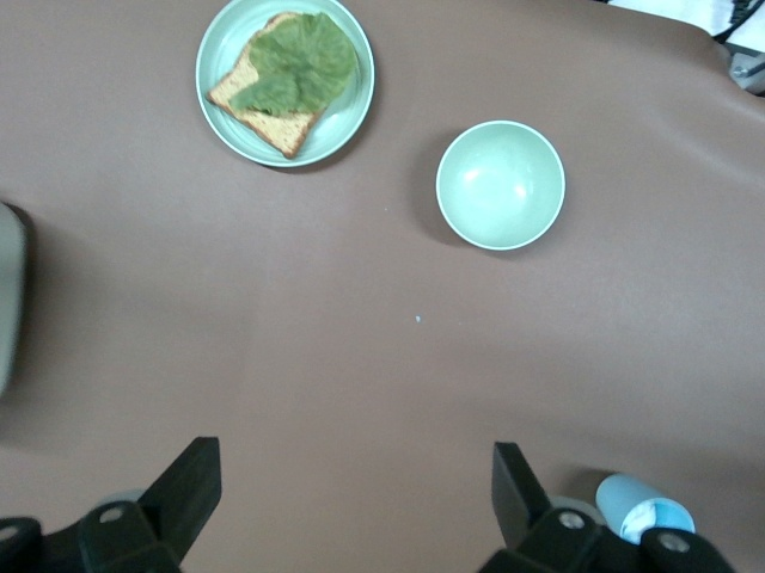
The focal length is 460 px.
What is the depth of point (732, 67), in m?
0.514
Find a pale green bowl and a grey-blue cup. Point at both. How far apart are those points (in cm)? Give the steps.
Pale green bowl: pixel (500, 179), depth ≈ 52.3 cm
Grey-blue cup: pixel (634, 507), depth ≈ 46.9 cm
Difference across the image ≈ 36.9 cm
Depth difference = 52.3 - 46.9 = 5.4 cm
Distance = √(difference across the image² + depth difference²) = √(36.9² + 5.4²) = 37.3 cm
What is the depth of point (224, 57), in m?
0.525
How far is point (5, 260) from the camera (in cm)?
51.6
